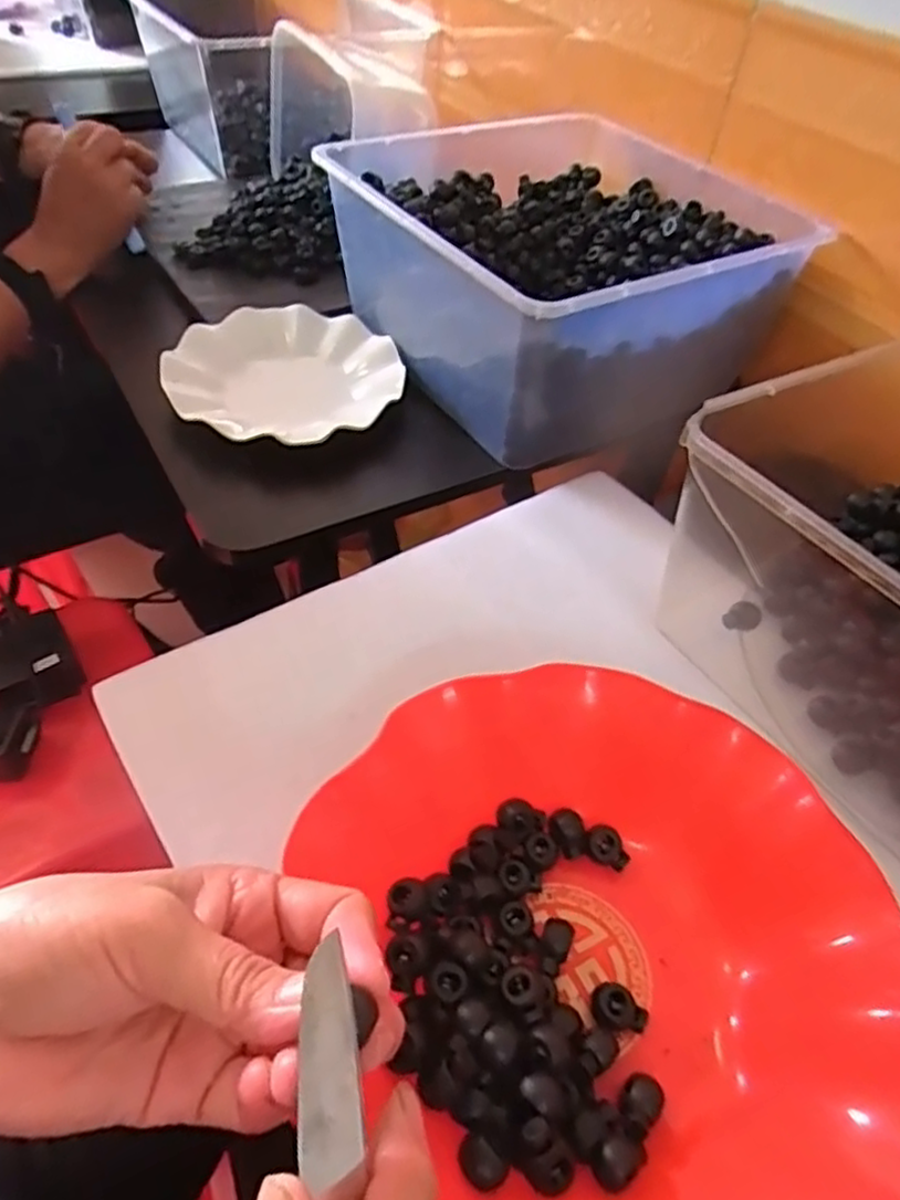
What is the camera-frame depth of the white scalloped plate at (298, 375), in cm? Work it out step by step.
Opposite edges: (159, 377), (407, 377)
Physical span parallel to the image plane ≈ 19.9 cm
Span in the image = 407 − 159 = 248 px
Focal length ≈ 750 px
Depth = focal length × physical span / span in the image = 750 × 19.9 / 248 = 60.2 cm
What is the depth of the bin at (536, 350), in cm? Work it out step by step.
Opposite edges: (337, 238), (830, 238)
Physical span parallel to the image plane ≈ 41.6 cm
Span in the image = 830 − 337 = 493 px
Depth = focal length × physical span / span in the image = 750 × 41.6 / 493 = 63.3 cm
